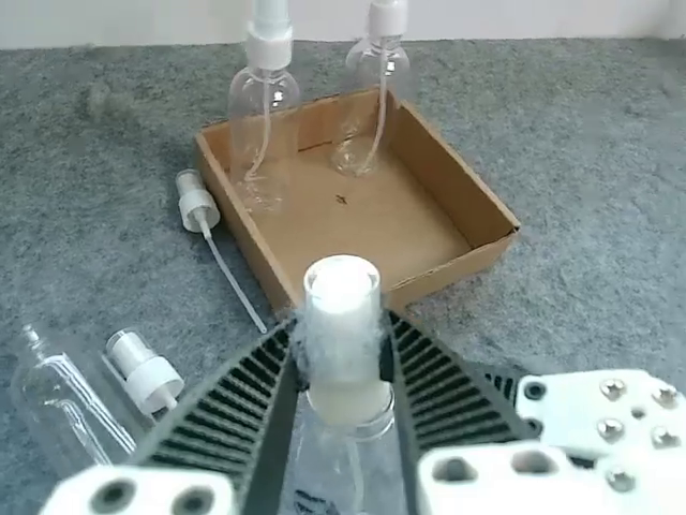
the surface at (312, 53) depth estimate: 419 millimetres.
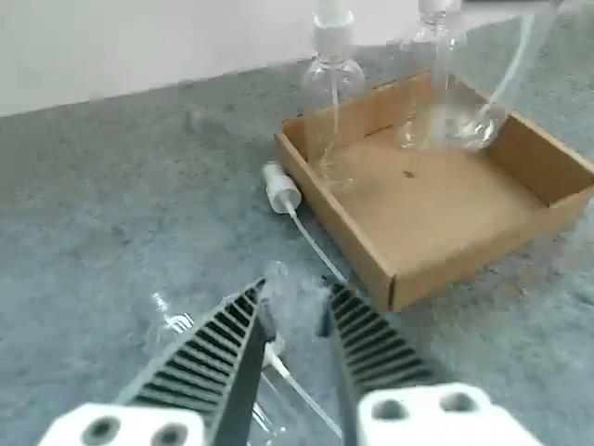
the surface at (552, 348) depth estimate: 231 millimetres.
